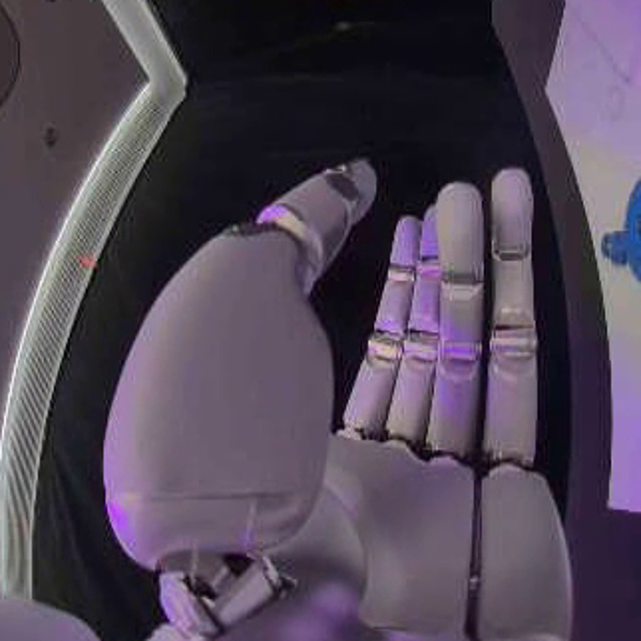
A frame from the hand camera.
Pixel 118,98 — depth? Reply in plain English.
It's roughly 982 mm from the lens.
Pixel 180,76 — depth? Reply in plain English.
It's roughly 1148 mm from the lens.
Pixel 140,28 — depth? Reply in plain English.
It's roughly 902 mm from the lens.
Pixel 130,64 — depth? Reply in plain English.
It's roughly 973 mm from the lens.
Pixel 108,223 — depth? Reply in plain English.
It's roughly 990 mm from the lens.
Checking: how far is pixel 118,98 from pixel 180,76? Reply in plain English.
Approximately 362 mm.
